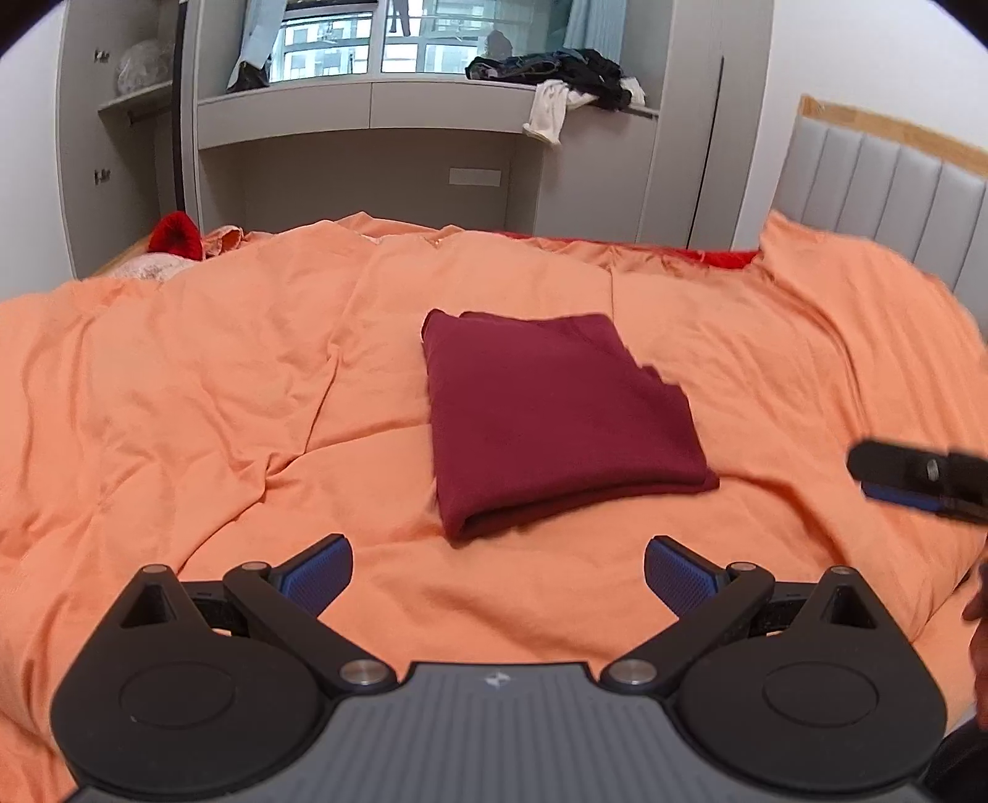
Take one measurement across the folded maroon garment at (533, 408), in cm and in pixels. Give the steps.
Physical span ≈ 19.2 cm
Endpoints: (430, 430), (663, 381)
Apparent span = √((663 − 430)² + (430 − 381)²) = 238 px
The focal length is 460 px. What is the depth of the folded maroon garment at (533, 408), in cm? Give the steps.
Depth = focal length × physical span ÷ apparent span = 460 × 19.2 ÷ 238 = 37.1 cm
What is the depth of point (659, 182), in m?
1.69
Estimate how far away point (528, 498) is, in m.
0.29
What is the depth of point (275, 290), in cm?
54.9
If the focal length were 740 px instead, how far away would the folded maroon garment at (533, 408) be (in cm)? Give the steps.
Depth = focal length × physical span ÷ apparent span = 740 × 19.2 ÷ 238 = 59.7 cm
